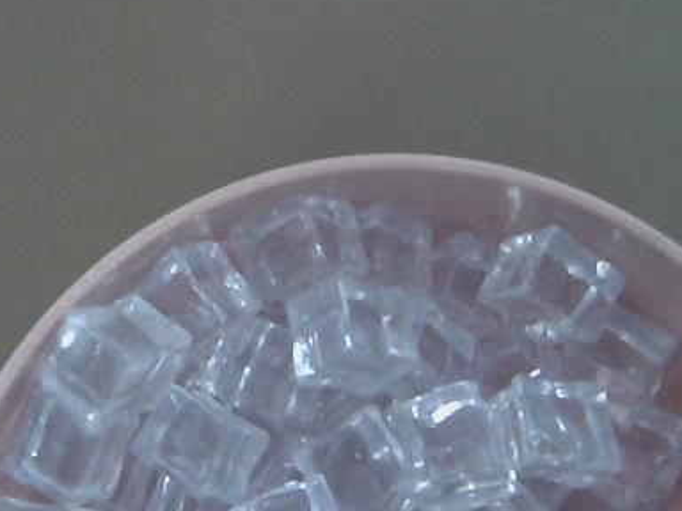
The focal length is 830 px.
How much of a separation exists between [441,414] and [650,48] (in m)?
0.167

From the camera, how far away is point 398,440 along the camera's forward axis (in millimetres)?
205

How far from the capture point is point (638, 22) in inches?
11.74

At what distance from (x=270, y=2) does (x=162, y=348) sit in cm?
14.9

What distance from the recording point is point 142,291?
0.609 feet

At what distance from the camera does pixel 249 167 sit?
10.84 inches

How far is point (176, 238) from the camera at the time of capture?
0.186m

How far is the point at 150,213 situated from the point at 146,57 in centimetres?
5.5

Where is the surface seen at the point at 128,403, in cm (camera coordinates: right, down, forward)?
(-4.7, 3.3, 18.3)

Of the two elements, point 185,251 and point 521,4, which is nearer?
point 185,251

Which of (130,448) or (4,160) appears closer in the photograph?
(130,448)

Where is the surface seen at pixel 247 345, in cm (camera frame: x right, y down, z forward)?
(-2.2, 2.1, 19.6)

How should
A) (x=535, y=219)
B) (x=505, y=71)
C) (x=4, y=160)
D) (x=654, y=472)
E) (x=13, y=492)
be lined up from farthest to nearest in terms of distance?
(x=505, y=71) > (x=4, y=160) > (x=654, y=472) > (x=535, y=219) > (x=13, y=492)

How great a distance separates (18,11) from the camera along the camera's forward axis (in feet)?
0.890

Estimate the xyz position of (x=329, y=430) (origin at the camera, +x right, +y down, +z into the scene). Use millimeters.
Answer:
(-3, 42, 204)

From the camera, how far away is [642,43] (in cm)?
29.7

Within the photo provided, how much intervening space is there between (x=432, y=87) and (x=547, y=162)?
46mm

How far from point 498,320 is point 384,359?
3.2 centimetres

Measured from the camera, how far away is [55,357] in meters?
0.173

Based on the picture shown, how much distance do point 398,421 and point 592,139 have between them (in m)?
0.137

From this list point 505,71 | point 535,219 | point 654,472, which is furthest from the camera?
point 505,71

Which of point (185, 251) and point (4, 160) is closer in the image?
point (185, 251)

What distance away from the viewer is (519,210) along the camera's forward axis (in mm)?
205
